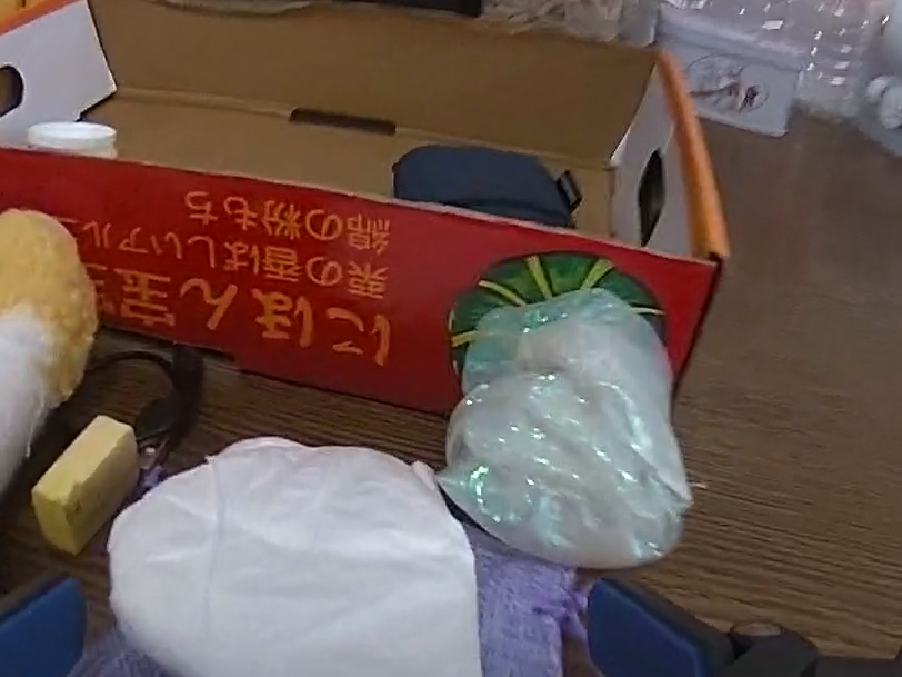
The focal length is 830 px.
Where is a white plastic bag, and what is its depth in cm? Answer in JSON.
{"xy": [563, 447], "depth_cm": 17.8}
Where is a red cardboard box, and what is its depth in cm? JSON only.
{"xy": [242, 227], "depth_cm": 22.7}
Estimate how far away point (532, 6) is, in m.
0.516
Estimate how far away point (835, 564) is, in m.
0.210
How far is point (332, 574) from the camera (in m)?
0.136
